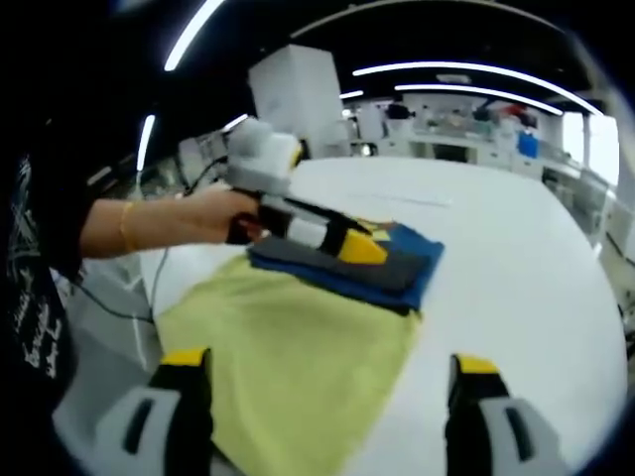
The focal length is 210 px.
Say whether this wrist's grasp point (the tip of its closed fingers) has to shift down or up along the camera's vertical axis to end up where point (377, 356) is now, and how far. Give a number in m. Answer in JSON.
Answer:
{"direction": "down", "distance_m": 0.044}

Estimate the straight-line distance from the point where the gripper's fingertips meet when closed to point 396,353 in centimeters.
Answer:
9.0

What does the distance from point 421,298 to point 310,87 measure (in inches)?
126.19

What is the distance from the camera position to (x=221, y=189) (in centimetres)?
19.7

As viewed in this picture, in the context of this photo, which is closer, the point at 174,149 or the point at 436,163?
the point at 436,163

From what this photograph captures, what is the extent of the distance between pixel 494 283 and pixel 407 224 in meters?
0.211

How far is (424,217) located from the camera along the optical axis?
0.404 metres

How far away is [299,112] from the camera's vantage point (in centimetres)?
235.3

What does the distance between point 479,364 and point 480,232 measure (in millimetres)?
348

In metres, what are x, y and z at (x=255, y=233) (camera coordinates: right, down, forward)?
(-0.083, -0.027, 0.235)

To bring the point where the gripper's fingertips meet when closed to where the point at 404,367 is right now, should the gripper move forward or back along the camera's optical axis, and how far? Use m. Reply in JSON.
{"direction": "forward", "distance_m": 0.043}

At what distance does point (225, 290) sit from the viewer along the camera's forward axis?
31.9 centimetres

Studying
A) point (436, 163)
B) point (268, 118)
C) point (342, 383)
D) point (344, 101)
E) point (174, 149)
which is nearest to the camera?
point (342, 383)

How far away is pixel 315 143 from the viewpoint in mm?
2610

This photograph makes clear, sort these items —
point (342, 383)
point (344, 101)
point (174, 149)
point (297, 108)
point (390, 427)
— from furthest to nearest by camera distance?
point (344, 101)
point (174, 149)
point (297, 108)
point (342, 383)
point (390, 427)

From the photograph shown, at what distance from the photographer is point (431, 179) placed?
61.2cm

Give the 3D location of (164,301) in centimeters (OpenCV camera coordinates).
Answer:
(-32.7, 9.1, 32.1)

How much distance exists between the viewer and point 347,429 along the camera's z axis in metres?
0.130

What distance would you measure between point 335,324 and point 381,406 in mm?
108

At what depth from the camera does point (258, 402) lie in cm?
16.0

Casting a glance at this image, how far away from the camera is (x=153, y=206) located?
0.569ft

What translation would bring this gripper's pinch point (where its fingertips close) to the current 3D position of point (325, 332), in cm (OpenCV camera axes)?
(-1.2, 3.0, 9.6)

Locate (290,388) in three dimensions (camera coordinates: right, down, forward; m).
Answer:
(-0.035, 0.128, 0.172)

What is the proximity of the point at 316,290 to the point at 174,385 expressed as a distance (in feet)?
0.764

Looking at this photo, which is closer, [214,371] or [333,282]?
[214,371]

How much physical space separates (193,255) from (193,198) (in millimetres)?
346

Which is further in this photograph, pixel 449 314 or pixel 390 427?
pixel 449 314
